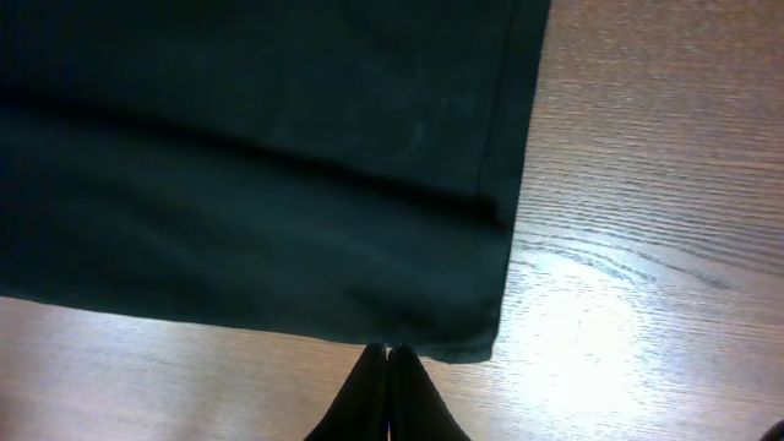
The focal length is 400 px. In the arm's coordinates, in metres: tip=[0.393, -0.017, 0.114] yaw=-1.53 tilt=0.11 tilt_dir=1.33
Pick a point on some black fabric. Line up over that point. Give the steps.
Black fabric: at (262, 147)
Spot straight below the gripper: (414, 196)
Gap right in the image ≈ -0.079 m
Gap up in the image ≈ 0.023 m
Image right, in the arm's axes = (cos(yaw), sin(yaw)) = (cos(-1.53), sin(-1.53)) = (0.041, -0.999)
Image up, in the arm's axes = (-sin(yaw), cos(yaw)) = (0.999, 0.041)
Move = gap right * image right + gap up * image up = -0.079 * (0.041, -0.999) + 0.023 * (0.999, 0.041) = (0.020, 0.080) m
Target = tip + move = (0.393, -0.017) + (0.020, 0.080) = (0.413, 0.063) m
Length of the move = sqrt(0.020^2 + 0.080^2) = 0.082 m
Lined up already (within 0.02 m)? 0.082 >= 0.02, so no
